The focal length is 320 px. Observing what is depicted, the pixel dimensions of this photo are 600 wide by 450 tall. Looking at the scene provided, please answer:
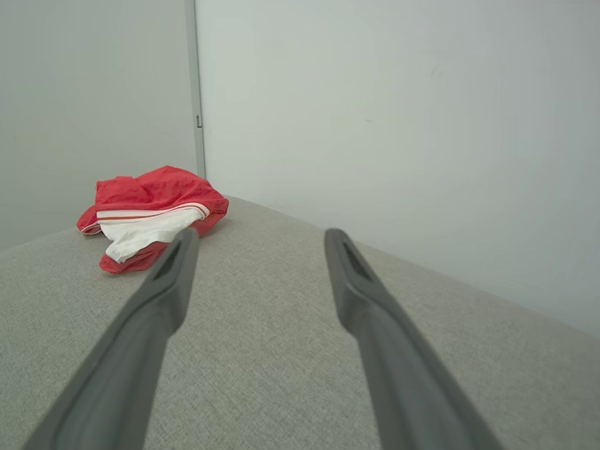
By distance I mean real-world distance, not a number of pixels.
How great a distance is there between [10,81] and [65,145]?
0.16 meters

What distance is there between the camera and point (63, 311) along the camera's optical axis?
0.980 ft

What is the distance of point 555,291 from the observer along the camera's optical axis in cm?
53.4

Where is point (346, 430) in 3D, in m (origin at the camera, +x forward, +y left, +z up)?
(0.227, -0.032, -0.144)

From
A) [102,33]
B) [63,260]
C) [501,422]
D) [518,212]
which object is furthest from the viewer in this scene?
[102,33]

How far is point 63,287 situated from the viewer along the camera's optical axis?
13.02 inches

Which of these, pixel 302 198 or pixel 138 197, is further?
pixel 302 198

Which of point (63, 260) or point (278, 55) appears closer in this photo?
point (63, 260)

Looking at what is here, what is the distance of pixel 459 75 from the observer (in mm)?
532

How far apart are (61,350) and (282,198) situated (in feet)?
2.07

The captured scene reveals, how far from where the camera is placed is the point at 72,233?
1.503 ft

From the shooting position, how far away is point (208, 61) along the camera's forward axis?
0.86m

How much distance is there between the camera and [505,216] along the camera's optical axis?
21.57 inches

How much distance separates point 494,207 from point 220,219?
451mm

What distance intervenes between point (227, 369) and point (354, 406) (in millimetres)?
102

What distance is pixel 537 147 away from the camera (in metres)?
0.50

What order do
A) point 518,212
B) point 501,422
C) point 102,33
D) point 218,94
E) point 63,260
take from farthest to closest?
point 218,94
point 102,33
point 518,212
point 63,260
point 501,422

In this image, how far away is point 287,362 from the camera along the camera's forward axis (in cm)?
27.2

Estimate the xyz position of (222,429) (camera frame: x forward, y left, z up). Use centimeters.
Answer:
(21.7, 5.5, -14.4)

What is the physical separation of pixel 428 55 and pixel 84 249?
2.046ft

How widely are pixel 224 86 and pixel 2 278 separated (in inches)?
27.51

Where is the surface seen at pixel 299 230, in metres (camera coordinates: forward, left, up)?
(0.526, 0.003, -0.008)
